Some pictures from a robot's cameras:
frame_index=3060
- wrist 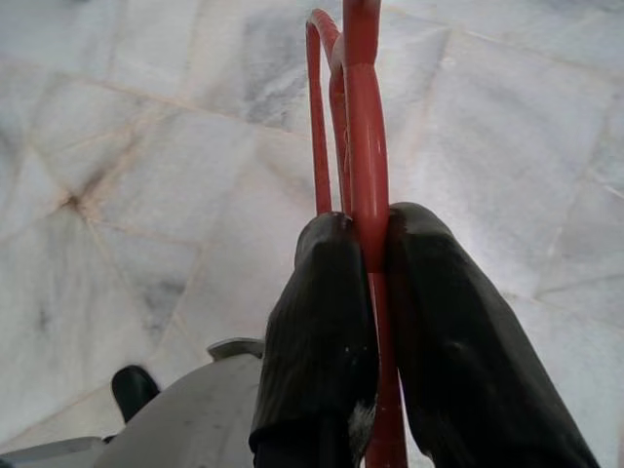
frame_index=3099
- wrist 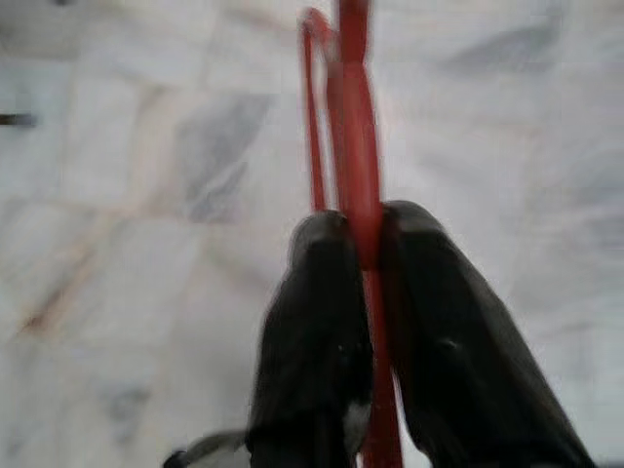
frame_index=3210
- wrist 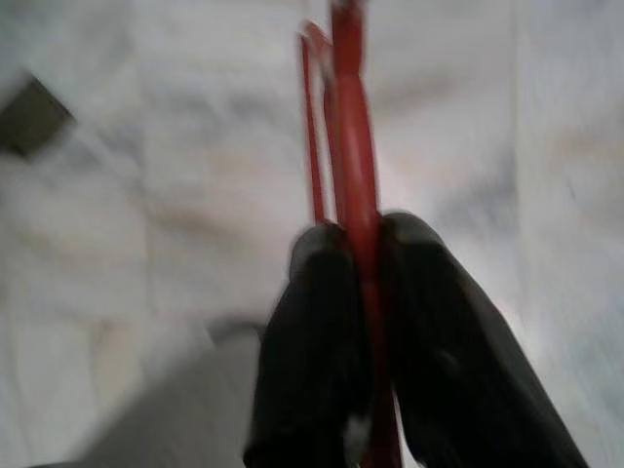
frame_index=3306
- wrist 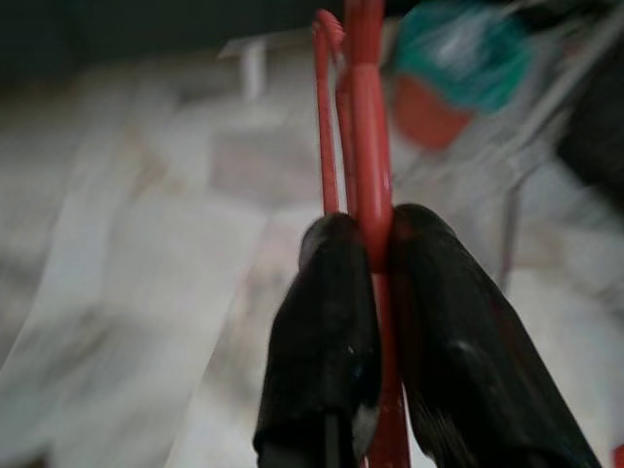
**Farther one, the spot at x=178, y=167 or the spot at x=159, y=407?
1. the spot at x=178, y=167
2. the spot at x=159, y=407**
1

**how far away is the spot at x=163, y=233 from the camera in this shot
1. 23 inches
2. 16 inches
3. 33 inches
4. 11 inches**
3

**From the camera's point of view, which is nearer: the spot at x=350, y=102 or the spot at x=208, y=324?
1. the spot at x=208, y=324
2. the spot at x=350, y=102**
2

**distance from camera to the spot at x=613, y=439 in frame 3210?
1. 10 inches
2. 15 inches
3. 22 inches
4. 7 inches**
3

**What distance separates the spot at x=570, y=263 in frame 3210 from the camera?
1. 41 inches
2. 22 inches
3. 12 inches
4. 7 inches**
2

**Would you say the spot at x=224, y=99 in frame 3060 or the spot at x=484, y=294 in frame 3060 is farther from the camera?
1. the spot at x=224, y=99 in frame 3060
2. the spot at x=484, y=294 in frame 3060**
1

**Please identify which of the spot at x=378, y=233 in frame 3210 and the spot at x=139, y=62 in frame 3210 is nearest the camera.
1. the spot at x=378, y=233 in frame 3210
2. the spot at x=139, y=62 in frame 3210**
1

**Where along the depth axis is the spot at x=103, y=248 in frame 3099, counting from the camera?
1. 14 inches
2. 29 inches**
2

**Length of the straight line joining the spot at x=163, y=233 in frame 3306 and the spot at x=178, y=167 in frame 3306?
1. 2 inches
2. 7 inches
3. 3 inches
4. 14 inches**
2

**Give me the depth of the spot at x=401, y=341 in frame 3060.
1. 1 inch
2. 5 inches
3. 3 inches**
3

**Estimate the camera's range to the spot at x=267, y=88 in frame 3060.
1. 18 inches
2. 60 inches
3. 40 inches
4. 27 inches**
4

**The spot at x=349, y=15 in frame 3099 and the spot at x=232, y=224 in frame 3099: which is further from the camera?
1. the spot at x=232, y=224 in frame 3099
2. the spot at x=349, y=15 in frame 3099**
1

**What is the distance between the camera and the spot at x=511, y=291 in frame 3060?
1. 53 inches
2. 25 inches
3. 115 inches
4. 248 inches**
2

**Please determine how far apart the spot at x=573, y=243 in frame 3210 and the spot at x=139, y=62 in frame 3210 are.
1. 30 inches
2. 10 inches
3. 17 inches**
1

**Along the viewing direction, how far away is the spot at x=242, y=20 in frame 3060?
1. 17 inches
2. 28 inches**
2

